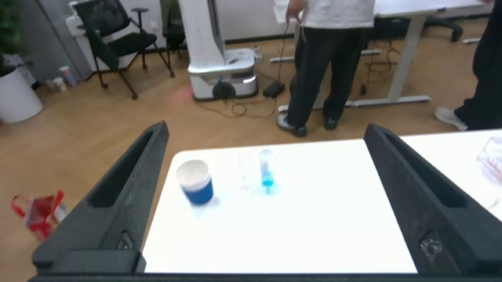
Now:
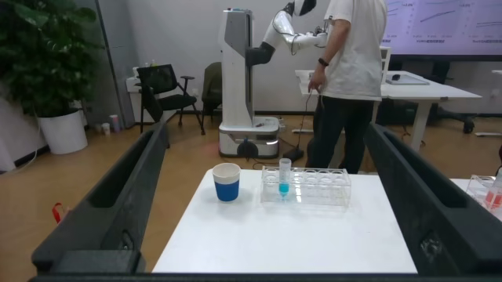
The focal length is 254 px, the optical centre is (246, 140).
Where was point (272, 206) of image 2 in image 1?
[256, 203]
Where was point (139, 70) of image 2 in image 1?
[77, 7]
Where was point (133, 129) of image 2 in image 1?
[92, 80]
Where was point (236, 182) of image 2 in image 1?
[208, 184]
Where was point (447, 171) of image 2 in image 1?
[434, 91]
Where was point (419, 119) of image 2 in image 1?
[410, 37]
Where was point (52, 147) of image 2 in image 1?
[2, 116]
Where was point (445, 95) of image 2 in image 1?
[442, 6]
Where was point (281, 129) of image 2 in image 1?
[258, 60]
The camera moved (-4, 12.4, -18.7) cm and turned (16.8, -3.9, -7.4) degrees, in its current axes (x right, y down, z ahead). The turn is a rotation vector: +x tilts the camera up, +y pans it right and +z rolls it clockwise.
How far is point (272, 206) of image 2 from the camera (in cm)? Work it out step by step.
Same point in image 1: (256, 203)
Lens distortion: small
With the camera's turn undone = (256, 203) rotated by (-16.8, 3.9, 7.4) degrees = (261, 293)
Disparity in y = 293 − 206 = 87 px
Pixels from centre = 293 − 140 = 153 px
Depth = (focal length × move down − pixels from centre × move ahead) / disparity = (254 × 12.4 − 153 × (-18.7)) / 87 = (3149.6 − (-2861.1)) / 87 = 6010.7 / 87 = 69.1 cm
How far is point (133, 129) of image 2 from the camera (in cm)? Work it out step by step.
Same point in image 1: (92, 80)
Lens distortion: small
With the camera's turn undone = (92, 80) rotated by (-16.8, 3.9, 7.4) degrees = (123, 139)
Disparity in x = 123 − 133 = -10 px
Pixels from centre = 123 − 246 = -123 px
Depth = (focal length × move right − pixels from centre × move ahead) / disparity = (254 × (-4) − (-123) × (-18.7)) / (-10) = (-1016 − 2300.1) / (-10) = -3316.1 / (-10) = 331.6 cm
